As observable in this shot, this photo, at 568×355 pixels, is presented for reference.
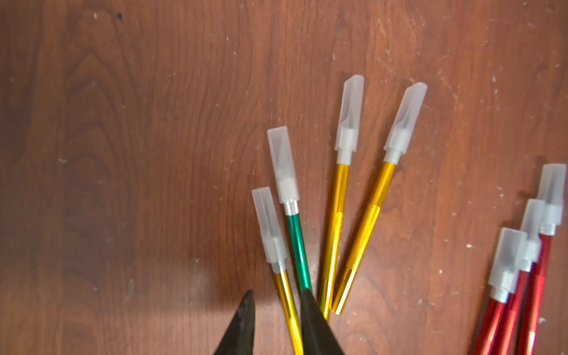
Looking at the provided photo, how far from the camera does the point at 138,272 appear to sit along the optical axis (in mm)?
116

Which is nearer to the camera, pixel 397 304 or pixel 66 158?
pixel 66 158

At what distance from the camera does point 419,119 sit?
0.441 ft

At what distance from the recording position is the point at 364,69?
0.420ft

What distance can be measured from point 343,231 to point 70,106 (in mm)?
172

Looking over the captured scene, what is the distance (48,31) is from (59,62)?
15 millimetres

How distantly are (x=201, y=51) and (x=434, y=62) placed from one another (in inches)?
5.94

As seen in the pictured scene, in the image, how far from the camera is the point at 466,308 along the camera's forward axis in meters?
0.145

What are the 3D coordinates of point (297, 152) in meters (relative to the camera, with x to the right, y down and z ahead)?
(0.011, -0.018, 0.126)

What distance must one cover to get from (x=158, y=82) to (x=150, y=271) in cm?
10.3

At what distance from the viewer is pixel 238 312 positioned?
75 millimetres

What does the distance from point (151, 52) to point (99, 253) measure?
11.0 cm

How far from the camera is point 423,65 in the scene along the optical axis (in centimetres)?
13.3

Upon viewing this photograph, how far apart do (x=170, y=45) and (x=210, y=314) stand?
0.493 ft

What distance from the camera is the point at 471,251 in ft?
0.472

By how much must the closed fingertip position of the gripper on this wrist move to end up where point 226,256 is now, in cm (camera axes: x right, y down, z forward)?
(-3.2, -0.9, 2.5)

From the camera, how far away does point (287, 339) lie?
12.8cm

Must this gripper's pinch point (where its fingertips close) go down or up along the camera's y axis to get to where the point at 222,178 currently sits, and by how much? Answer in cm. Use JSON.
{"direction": "up", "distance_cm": 5.3}

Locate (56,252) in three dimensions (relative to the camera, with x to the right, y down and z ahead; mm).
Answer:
(-124, 36, 111)

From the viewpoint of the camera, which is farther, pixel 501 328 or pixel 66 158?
pixel 501 328

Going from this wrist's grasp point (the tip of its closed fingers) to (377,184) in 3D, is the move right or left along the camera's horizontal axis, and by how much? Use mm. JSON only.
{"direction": "right", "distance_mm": 61}

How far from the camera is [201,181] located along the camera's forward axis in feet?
0.387

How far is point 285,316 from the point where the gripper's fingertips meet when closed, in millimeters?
43

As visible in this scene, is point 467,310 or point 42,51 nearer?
point 42,51

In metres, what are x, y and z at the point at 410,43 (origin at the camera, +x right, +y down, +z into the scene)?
(0.087, -0.086, 0.131)
